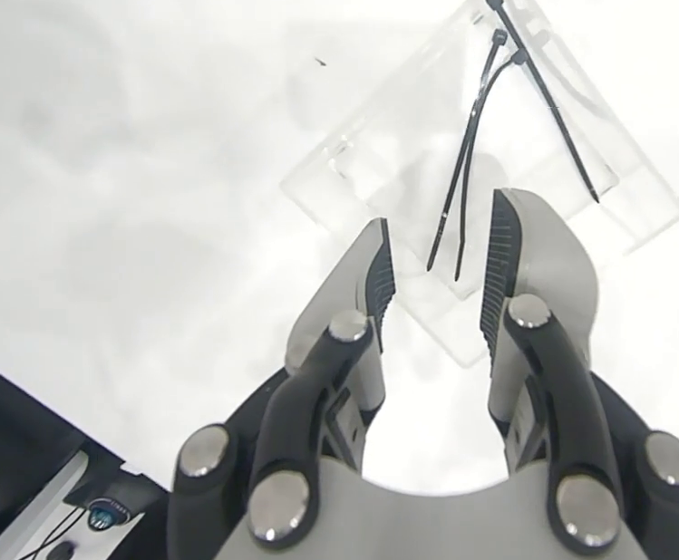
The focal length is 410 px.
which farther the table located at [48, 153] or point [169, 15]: table located at [48, 153]
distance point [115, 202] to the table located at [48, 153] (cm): 3.1
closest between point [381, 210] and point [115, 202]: point [381, 210]
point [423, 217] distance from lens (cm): 17.1
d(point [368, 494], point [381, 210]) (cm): 12.4
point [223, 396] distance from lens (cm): 24.4
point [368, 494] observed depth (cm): 6.8
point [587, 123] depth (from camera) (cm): 13.4
